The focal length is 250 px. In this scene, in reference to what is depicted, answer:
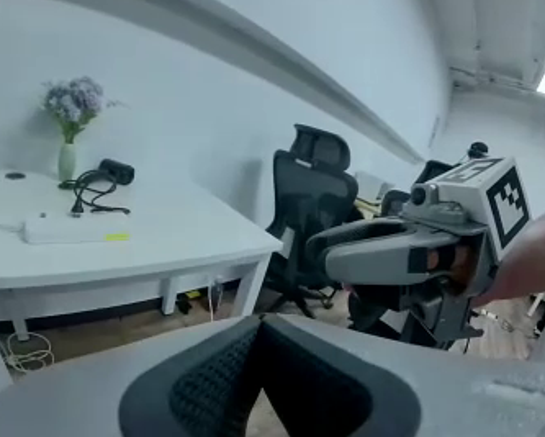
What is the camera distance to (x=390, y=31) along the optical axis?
1677 mm

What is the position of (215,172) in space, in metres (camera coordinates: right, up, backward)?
(-0.302, 0.239, -1.258)

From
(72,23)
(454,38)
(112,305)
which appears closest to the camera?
(72,23)

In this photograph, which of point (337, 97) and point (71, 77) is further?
point (337, 97)

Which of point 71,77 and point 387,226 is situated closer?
point 387,226

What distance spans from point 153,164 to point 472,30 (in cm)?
418.0

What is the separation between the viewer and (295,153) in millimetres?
1267

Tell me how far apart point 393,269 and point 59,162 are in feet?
3.056

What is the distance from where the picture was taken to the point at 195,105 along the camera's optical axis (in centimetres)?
101.6

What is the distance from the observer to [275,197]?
1462mm

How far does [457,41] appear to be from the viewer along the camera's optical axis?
264.6 cm

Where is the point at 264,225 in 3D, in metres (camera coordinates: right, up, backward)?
(-0.056, -0.046, -1.706)

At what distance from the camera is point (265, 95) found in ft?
4.170

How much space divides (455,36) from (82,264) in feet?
15.134

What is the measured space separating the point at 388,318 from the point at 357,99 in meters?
1.491

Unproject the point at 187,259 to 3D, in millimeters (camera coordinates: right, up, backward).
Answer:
(-195, -97, -554)

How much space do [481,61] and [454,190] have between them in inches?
191.70

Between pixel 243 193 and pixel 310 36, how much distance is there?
0.990m

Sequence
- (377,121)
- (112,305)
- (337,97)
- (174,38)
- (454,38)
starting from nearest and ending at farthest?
(174,38) < (112,305) < (337,97) < (377,121) < (454,38)

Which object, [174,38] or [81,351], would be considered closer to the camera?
[174,38]

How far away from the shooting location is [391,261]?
167 millimetres

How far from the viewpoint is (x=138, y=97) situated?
83.0cm

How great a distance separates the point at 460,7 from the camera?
194.0 cm
